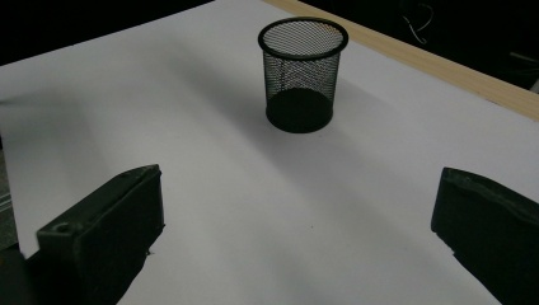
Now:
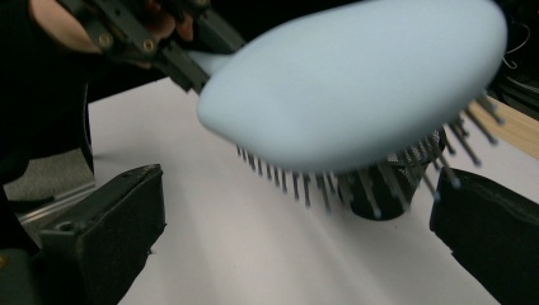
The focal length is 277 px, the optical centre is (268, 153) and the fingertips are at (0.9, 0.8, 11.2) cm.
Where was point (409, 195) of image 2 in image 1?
[330, 106]
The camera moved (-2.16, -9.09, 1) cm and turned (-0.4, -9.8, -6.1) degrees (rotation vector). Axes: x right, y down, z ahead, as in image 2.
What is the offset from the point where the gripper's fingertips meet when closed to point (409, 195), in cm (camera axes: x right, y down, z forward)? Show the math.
In image 1: (330, 106)
Lens distortion: small
Without the rotation = (330, 106) rotated by (0.4, 9.8, 6.1) degrees = (387, 111)
Disparity in y = 111 - 195 = -84 px
Pixels from centre = 111 - 153 = -42 px
Depth = (focal length · move down - pixels from centre · move ahead) / disparity = (277 · (-9.09) - (-42) · 1) / (-84) = (-2517.93 - (-42)) / (-84) = -2475.93 / (-84) = 29.5 cm
Right of the camera ≈ 15.2 cm
Down from the camera ≈ 4.5 cm
Offset = (right, down, depth) - fingertips = (15.2, 4.5, 29.5) - (0.9, 0.8, 11.2) = (14.3, 3.7, 18.3) cm
Between the fingers? no
